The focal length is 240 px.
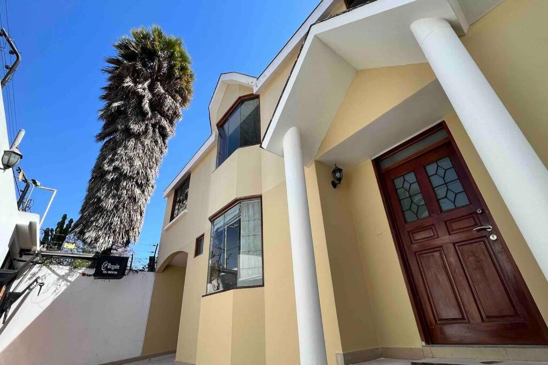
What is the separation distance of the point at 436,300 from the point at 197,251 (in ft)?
18.0

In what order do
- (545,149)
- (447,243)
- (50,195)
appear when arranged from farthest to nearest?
(50,195) > (447,243) > (545,149)

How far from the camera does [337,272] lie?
292 cm

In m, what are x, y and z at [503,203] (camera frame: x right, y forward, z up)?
(2.30, 2.36, -0.21)

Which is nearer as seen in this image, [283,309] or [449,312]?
[449,312]

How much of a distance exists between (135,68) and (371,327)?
535 inches

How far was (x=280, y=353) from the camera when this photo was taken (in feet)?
10.1

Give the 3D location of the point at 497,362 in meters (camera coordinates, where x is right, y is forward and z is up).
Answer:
(1.92, 2.02, -1.54)

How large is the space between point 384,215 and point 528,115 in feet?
5.80

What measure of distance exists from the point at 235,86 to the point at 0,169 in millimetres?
4986

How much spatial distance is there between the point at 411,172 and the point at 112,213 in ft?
30.9

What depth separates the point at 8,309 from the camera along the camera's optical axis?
598 centimetres

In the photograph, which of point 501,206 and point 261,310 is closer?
point 501,206

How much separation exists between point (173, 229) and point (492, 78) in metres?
8.72

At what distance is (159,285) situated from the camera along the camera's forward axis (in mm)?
8586

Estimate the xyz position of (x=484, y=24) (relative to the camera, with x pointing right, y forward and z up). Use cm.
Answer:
(199, 222, 149)

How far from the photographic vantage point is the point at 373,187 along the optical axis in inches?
137

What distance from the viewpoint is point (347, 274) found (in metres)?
3.02

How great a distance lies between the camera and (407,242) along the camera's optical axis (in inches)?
120

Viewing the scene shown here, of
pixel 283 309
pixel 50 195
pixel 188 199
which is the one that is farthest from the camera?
pixel 50 195

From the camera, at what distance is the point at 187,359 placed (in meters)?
5.49

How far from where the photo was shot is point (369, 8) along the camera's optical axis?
7.61 feet

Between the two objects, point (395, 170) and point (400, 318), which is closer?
point (400, 318)
